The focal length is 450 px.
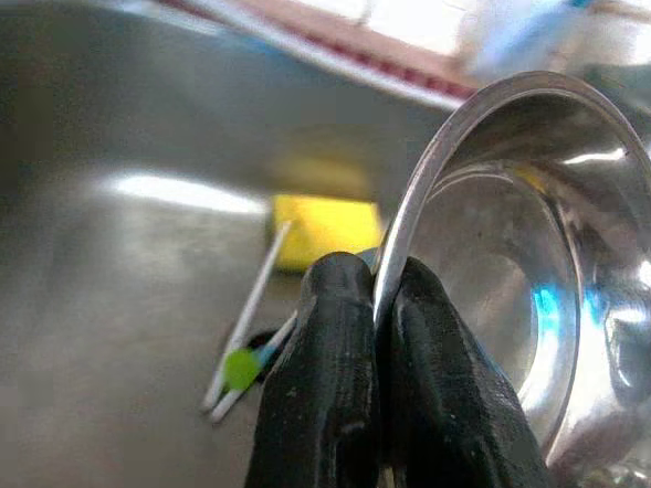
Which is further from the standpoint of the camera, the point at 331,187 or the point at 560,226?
the point at 331,187

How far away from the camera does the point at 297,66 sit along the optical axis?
11.96 inches

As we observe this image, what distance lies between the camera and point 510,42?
0.338m

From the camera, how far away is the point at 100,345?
0.267 meters

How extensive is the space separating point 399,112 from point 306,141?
0.074m

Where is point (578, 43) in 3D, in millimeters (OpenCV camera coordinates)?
(193, -153, 332)

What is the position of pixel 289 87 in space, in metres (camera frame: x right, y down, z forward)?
(-0.025, -0.110, 0.314)

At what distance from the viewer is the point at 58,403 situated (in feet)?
0.781

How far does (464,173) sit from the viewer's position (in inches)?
5.63

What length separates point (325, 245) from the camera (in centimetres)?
35.8

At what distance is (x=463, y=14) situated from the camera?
1.185ft

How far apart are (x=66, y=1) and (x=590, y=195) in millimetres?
279

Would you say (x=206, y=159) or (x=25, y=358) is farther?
(x=206, y=159)

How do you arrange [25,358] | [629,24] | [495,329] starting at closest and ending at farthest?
[495,329] < [25,358] < [629,24]

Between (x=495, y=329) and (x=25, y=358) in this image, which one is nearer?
(x=495, y=329)

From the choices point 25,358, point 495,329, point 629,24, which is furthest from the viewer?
point 629,24

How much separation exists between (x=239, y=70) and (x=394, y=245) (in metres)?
0.258

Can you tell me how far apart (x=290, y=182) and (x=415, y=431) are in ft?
1.065

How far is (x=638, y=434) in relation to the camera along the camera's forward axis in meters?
0.160

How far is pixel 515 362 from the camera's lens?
167 mm

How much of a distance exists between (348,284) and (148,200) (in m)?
0.301

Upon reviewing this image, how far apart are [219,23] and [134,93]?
7.3 cm

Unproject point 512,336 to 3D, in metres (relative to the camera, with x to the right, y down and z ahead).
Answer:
(0.071, 0.035, 0.166)
